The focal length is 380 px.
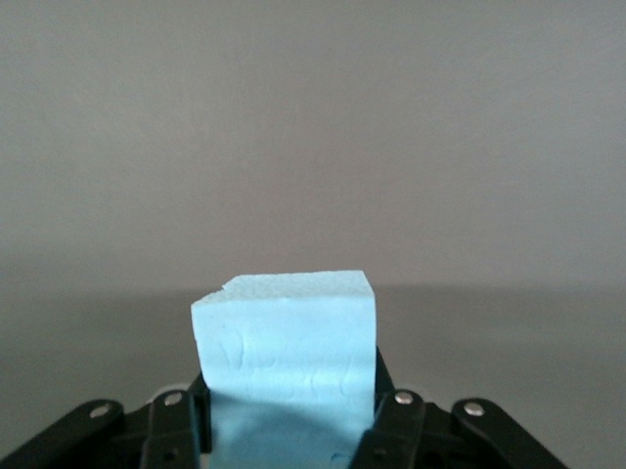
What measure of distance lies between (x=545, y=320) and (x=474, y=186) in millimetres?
120

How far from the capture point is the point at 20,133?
0.291 metres

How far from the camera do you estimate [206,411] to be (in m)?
0.122

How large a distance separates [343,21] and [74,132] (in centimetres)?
22.1

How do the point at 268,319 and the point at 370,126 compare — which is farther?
the point at 370,126

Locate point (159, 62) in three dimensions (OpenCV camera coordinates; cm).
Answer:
(-11.7, -13.1, 28.3)

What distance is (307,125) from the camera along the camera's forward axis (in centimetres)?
28.5

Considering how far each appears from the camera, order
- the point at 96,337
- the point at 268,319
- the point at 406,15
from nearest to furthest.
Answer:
1. the point at 268,319
2. the point at 406,15
3. the point at 96,337

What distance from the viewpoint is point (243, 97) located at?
0.932 feet

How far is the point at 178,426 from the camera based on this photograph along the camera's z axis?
102mm

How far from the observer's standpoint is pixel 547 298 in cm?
29.2

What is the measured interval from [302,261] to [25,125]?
23.9 centimetres

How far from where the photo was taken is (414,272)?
29.3 centimetres

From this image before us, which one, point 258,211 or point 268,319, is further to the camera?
point 258,211

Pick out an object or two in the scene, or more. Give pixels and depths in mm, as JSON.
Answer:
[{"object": "blue block", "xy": [286, 362], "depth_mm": 139}]

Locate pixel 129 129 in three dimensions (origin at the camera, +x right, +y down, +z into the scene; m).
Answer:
(-0.143, -0.082, 0.288)

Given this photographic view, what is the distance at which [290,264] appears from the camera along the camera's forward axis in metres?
0.295
